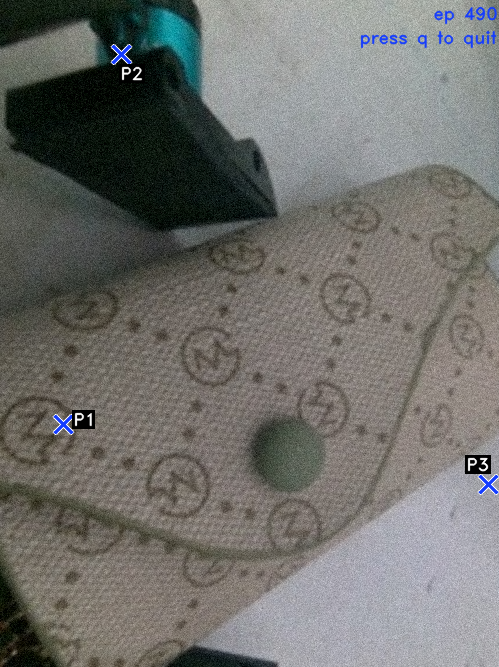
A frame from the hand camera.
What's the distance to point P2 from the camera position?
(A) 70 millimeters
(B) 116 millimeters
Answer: (A)
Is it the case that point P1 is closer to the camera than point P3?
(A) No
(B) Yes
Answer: (B)
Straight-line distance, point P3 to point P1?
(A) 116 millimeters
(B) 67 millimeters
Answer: (A)
